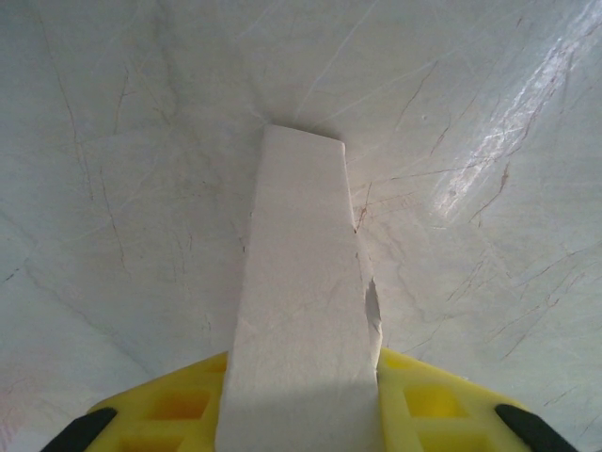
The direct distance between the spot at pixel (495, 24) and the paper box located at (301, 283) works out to 3.7 inches.
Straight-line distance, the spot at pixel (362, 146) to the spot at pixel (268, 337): 3.4 inches.
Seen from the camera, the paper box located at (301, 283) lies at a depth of 3.1 inches.
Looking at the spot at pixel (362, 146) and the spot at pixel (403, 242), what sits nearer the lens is the spot at pixel (362, 146).
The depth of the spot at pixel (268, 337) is 2.7 inches.
